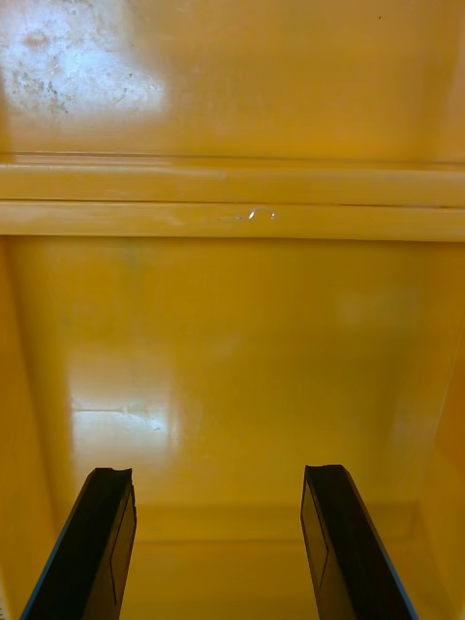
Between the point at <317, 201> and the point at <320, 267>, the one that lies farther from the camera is the point at <320, 267>.
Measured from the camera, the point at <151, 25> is 19.8 centimetres away.
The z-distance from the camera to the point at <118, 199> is 16.4 centimetres.
